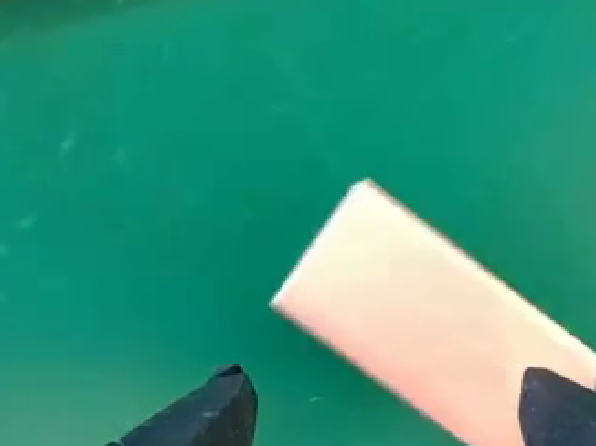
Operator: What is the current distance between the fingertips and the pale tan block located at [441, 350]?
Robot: Around 2.0cm to the pale tan block located at [441, 350].
